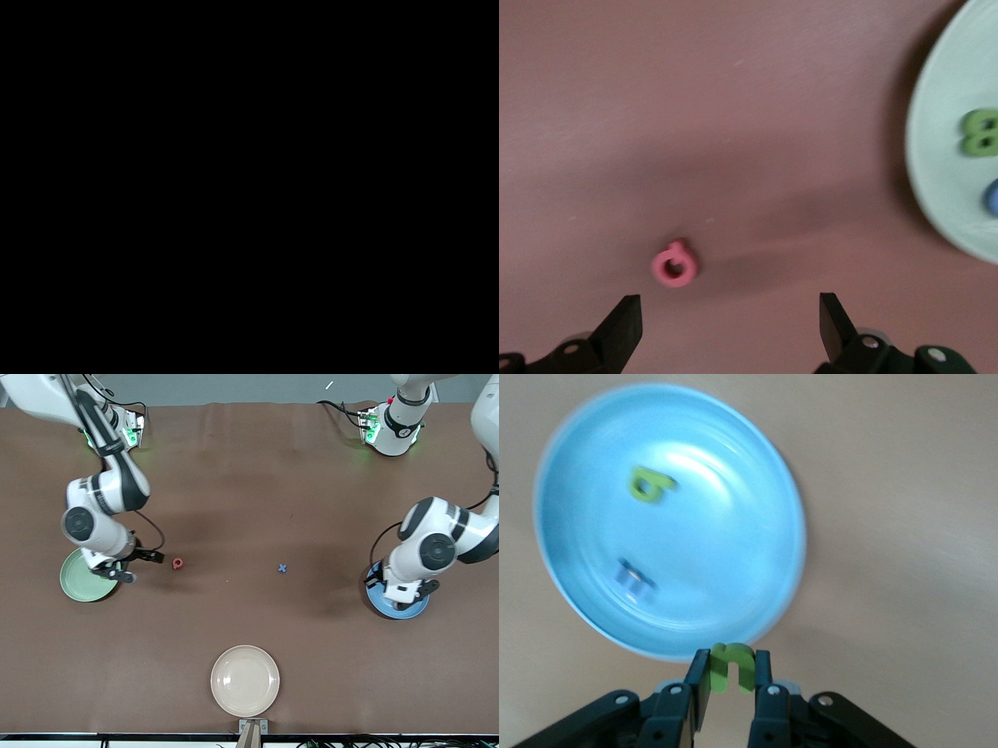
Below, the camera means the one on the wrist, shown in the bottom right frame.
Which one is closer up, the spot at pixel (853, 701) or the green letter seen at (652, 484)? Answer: The green letter seen at (652, 484)
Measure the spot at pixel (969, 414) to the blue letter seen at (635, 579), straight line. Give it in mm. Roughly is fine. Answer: 270mm
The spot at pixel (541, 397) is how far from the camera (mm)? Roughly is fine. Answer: 226mm
